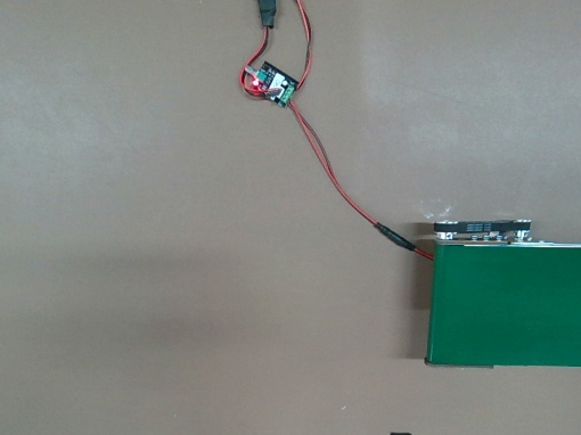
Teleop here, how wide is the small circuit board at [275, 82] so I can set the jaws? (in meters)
Side to side, the width of the small circuit board at [275, 82] is about 0.034 m.

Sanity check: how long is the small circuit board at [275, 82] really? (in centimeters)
Measured along its longest side, the small circuit board at [275, 82] is about 4.8 cm.

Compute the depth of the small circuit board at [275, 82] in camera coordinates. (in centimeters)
Looking through the camera, the small circuit board at [275, 82] is about 53.3 cm away.

